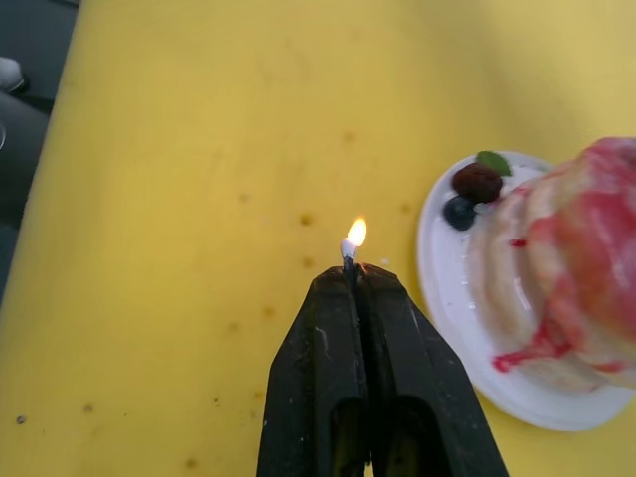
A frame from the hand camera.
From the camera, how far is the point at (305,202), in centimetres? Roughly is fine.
16 centimetres.
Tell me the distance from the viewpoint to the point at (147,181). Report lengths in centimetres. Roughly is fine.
14 centimetres.
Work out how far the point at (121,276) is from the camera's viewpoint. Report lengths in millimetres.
131 millimetres.
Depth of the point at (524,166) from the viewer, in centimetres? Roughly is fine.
19 centimetres.
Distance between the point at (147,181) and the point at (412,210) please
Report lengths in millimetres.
112 millimetres.
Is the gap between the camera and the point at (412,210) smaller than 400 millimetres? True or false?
True.
